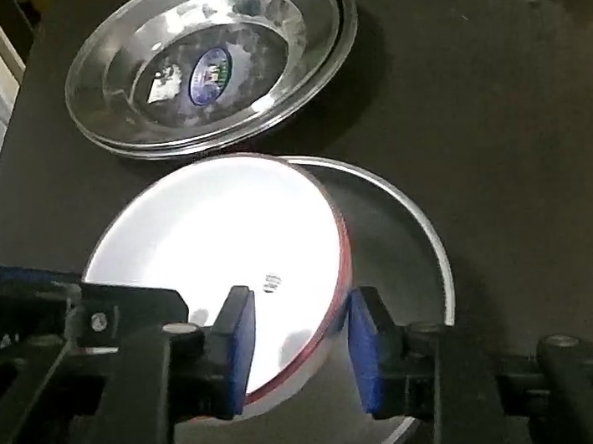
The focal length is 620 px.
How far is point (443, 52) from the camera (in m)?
0.332
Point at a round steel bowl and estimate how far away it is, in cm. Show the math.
Position in the image: (213, 56)
Endpoints: (71, 115), (341, 5)
Span in pixels = √((341 - 71)² + (115 - 5)²) = 292 px
Actual span ≈ 15.7 cm
Distance = focal length × actual span / span in pixels = 620 × 15.7 / 292 = 33.3 cm
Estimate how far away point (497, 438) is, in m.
0.062
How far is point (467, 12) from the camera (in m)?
0.352
